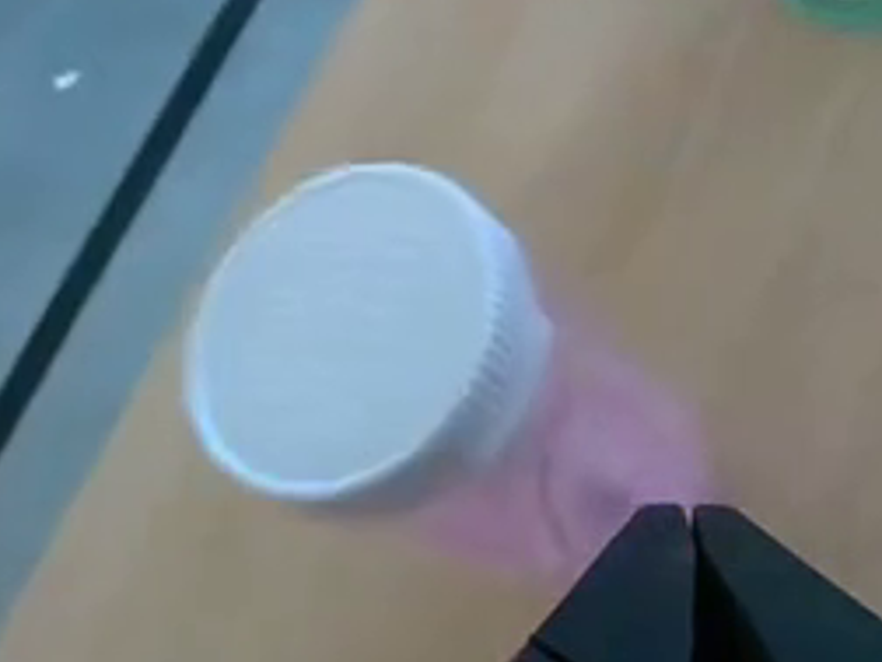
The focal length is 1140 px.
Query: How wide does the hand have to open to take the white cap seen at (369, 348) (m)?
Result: 0.029 m.
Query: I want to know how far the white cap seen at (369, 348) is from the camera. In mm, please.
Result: 86 mm.
